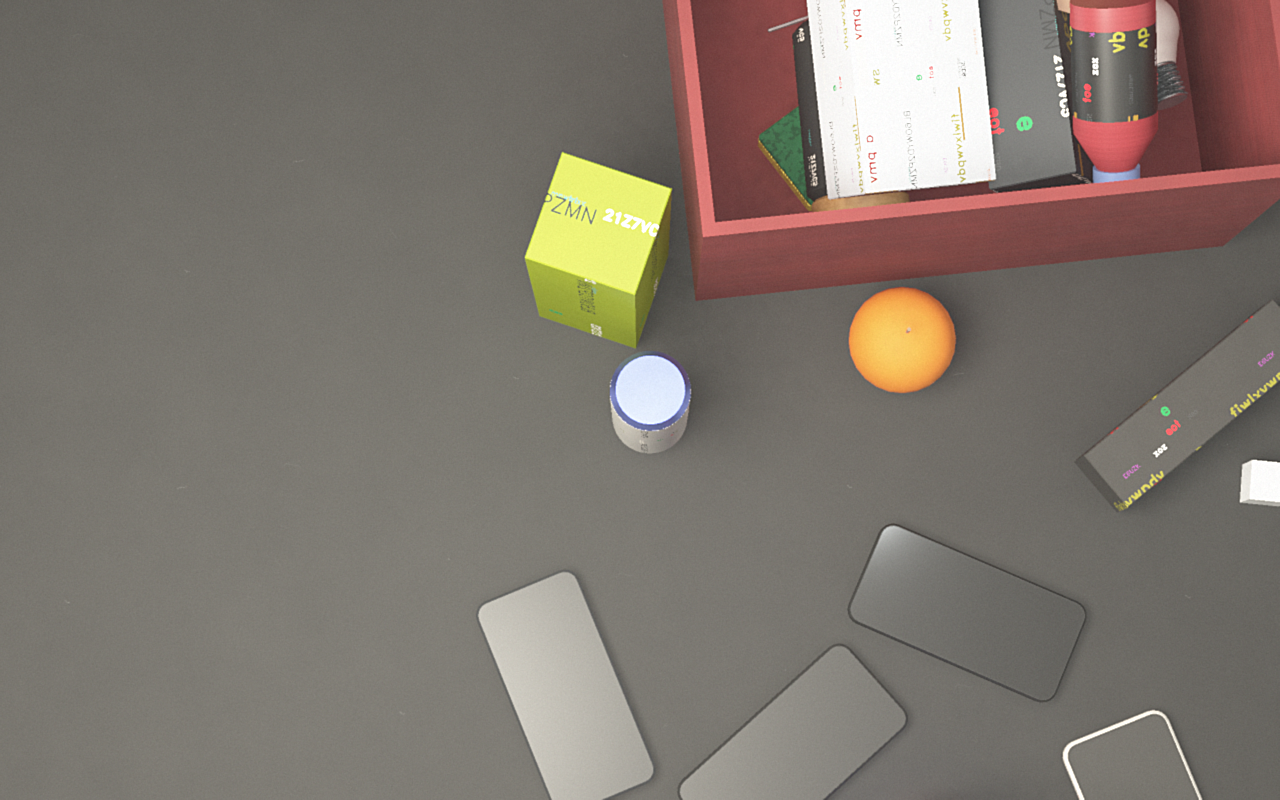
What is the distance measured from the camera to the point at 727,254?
152.7 cm

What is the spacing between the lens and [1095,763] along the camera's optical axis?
162.7cm

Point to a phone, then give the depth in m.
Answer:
[565,690], 1.635 m

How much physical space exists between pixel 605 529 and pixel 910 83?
0.381 meters

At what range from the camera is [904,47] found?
152.5cm

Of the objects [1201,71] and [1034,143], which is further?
[1201,71]

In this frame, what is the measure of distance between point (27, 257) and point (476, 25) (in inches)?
14.29

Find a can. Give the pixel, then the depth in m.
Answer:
[650, 401], 1.536 m

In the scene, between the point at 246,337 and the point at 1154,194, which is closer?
the point at 1154,194

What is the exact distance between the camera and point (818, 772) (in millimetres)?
1627

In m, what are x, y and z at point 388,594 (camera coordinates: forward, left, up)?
(1.653, 0.176, -0.136)

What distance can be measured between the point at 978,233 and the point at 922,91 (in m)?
0.100

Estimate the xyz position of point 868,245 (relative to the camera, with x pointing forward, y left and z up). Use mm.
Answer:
(1546, -150, 101)

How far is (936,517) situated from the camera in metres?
1.660

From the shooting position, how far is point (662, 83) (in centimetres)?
170.4

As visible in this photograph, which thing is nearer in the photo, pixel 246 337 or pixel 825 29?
pixel 825 29

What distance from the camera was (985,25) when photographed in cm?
156.1

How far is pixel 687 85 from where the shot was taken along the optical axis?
1477 mm

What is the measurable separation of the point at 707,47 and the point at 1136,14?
0.349 metres
